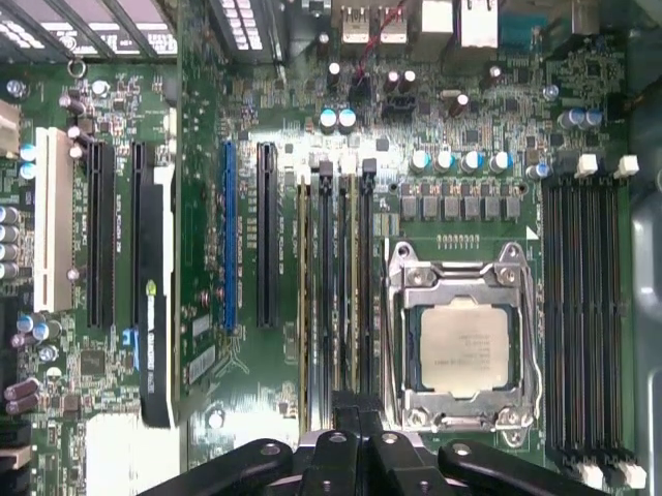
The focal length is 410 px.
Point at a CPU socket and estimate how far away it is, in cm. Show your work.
Position in the image: (465, 369)
Opposite edges: (463, 262), (463, 430)
Size in the image = 430 - 262 = 168 px
Physical size: about 8.2 cm
Distance from the camera = focal length * physical size / size in the image = 410 * 8.2 / 168 = 20.0 cm
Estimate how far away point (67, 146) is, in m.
0.196
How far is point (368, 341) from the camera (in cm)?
20.3
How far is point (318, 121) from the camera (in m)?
0.207
